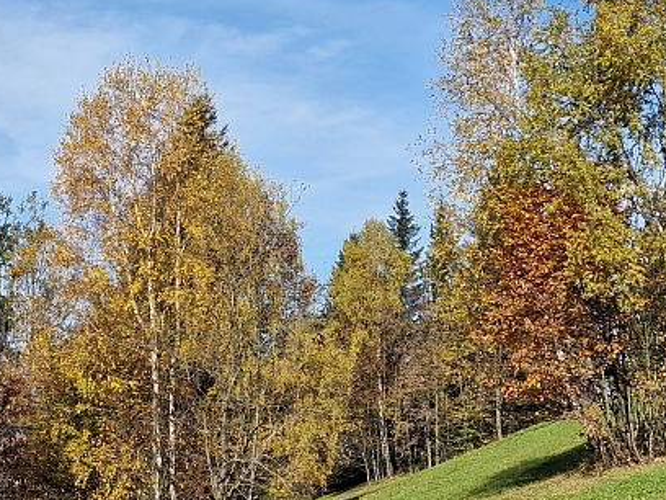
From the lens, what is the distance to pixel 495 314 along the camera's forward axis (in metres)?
23.5

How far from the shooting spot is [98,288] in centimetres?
2517

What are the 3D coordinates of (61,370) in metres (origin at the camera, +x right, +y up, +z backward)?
(-7.44, -3.33, -24.22)

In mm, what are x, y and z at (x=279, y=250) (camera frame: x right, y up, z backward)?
(-1682, -25, -27905)

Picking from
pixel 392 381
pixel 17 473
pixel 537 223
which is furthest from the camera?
pixel 392 381

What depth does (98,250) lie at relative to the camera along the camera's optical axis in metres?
25.7

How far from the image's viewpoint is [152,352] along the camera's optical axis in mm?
25404

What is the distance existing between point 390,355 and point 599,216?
43.7m

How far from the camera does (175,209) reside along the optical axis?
26.1m

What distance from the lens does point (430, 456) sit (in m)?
63.9

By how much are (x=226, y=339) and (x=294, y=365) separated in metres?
2.11

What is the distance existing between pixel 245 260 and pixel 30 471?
39.0 ft

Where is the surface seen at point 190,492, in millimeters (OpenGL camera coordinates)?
(-4364, -7333, -27547)

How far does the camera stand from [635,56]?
2196 cm

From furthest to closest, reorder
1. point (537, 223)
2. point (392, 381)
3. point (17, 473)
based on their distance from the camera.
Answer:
point (392, 381)
point (17, 473)
point (537, 223)

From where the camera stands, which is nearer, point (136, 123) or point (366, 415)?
point (136, 123)

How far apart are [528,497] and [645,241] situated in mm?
6673

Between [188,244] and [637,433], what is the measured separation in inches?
484

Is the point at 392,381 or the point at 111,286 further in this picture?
the point at 392,381

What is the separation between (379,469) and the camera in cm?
6803

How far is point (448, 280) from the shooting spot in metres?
37.2

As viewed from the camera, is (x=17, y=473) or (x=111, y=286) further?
(x=17, y=473)

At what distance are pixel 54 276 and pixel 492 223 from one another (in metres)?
12.3
